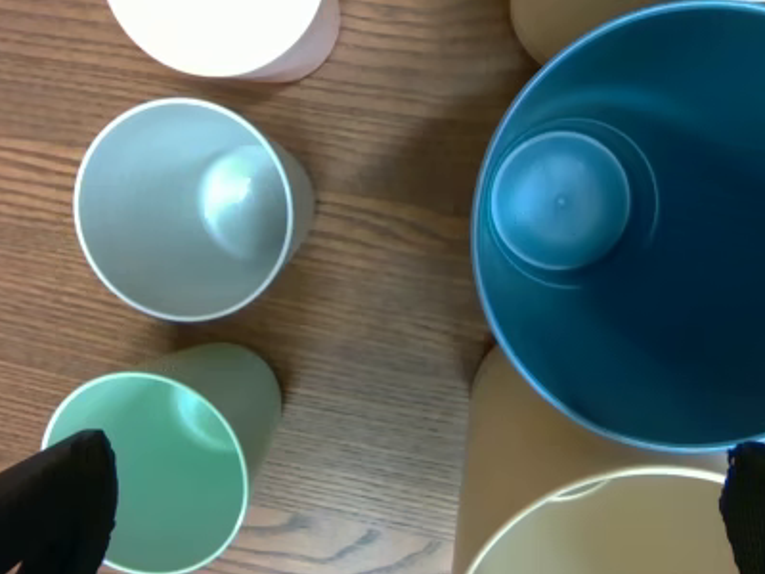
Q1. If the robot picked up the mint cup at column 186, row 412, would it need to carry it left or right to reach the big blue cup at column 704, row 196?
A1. Right

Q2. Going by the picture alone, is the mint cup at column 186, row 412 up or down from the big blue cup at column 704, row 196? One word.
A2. Down

